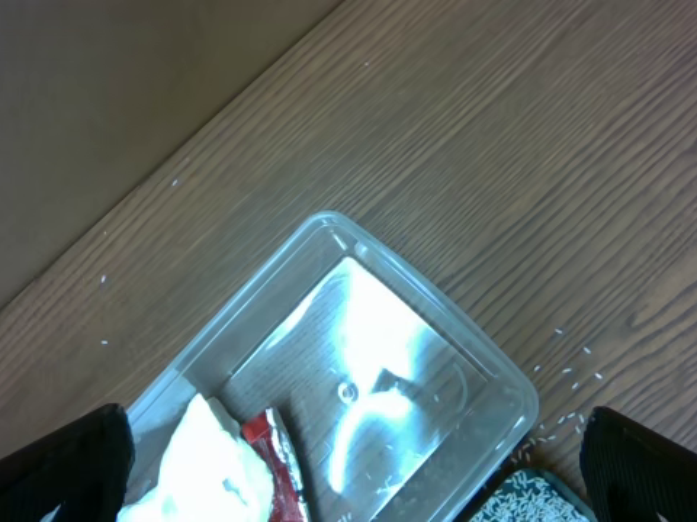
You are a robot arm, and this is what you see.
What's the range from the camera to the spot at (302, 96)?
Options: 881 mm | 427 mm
427 mm
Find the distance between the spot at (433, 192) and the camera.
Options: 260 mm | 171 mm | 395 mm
395 mm
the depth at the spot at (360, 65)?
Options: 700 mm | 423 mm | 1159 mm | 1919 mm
423 mm
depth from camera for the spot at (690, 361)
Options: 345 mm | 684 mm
345 mm
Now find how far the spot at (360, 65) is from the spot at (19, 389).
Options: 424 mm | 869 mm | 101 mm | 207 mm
424 mm
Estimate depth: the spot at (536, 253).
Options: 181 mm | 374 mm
374 mm
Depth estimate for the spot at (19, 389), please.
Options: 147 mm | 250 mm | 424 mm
424 mm
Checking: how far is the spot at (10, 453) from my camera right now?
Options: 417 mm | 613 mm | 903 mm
417 mm
